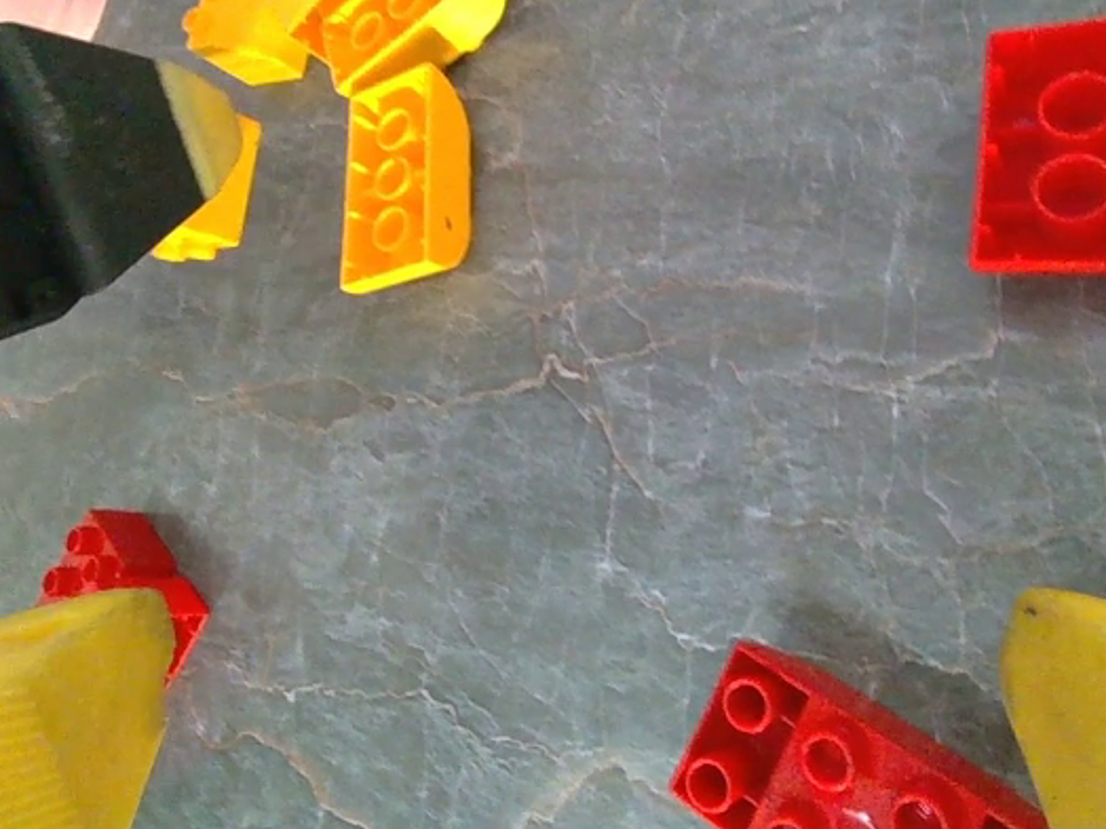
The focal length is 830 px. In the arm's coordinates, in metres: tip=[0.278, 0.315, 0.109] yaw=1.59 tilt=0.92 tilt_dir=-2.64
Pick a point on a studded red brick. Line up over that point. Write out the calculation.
Studded red brick: at (843, 762)
Going straight down, the gripper lands at: (822, 617)
Error right in the image: about 0.007 m
Error up in the image: about -0.023 m
Image right, in the arm's axes = (cos(yaw), sin(yaw)) = (cos(1.59), sin(1.59)) = (-0.019, 1.000)
Image up, in the arm's axes = (-sin(yaw), cos(yaw)) = (-1.000, -0.019)
Move = error right * image right + error up * image up = 0.007 * (-0.019, 1.000) + (-0.023) * (-1.000, -0.019) = (0.023, 0.007) m
Target = tip + move = (0.278, 0.315) + (0.023, 0.007) = (0.301, 0.322) m
Length of the move = sqrt(0.023^2 + 0.007^2) = 0.024 m
Lined up before the move (within 0.02 m)? 0.024 >= 0.02, so no
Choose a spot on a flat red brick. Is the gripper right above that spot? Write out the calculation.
Flat red brick: at (1081, 144)
Going straight down, the gripper lands at: (822, 617)
Error right in the image: about 0.061 m
Error up in the image: about 0.081 m
Image right, in the arm's axes = (cos(yaw), sin(yaw)) = (cos(1.59), sin(1.59)) = (-0.019, 1.000)
Image up, in the arm's axes = (-sin(yaw), cos(yaw)) = (-1.000, -0.019)
Move = error right * image right + error up * image up = 0.061 * (-0.019, 1.000) + 0.081 * (-1.000, -0.019) = (-0.082, 0.059) m
Target = tip + move = (0.278, 0.315) + (-0.082, 0.059) = (0.196, 0.374) m
Length of the move = sqrt((-0.082)^2 + 0.059^2) = 0.101 m
Lined up (within 0.02 m)? 0.101 >= 0.02, so no
